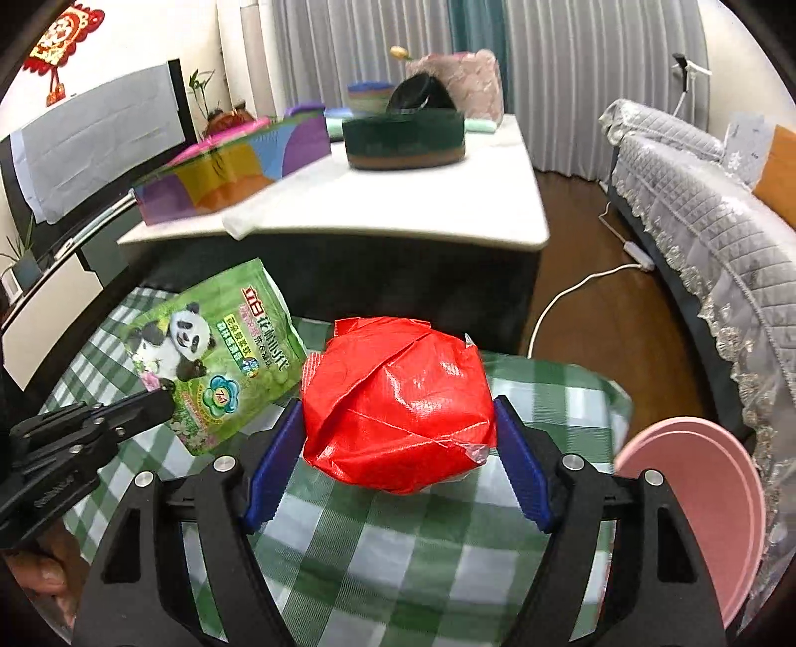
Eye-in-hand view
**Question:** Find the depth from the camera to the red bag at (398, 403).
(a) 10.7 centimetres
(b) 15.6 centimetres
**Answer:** a

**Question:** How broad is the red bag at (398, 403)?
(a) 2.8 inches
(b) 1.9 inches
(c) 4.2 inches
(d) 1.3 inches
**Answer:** a

